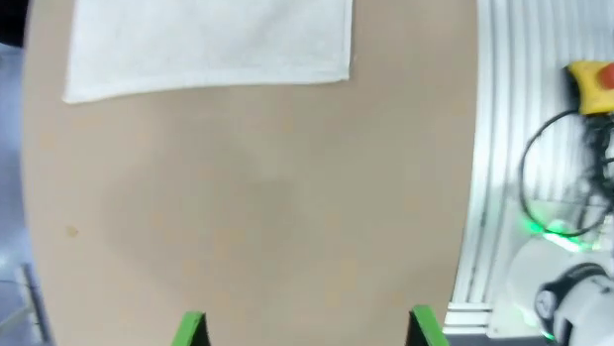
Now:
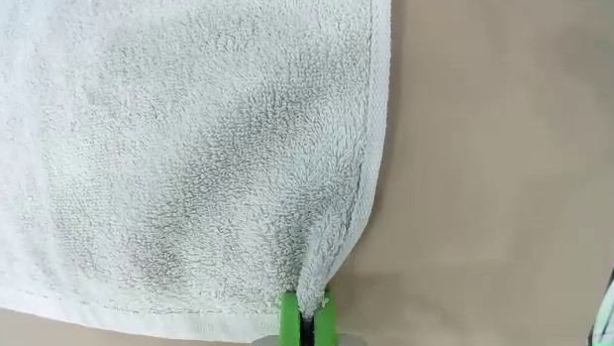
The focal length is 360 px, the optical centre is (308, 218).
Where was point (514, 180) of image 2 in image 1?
[408, 15]
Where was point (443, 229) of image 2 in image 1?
[379, 31]
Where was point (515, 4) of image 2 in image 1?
out of view
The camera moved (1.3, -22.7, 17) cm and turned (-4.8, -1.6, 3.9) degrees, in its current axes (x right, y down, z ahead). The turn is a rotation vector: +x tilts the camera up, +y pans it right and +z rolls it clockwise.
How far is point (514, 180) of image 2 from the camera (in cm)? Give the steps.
Match in image 1: (408, 15)
Lens distortion: too large to triangulate
Depth ≈ 13.0 cm
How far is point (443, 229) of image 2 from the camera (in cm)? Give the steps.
Match in image 1: (379, 31)
Lens distortion: too large to triangulate
Depth ≈ 14.0 cm
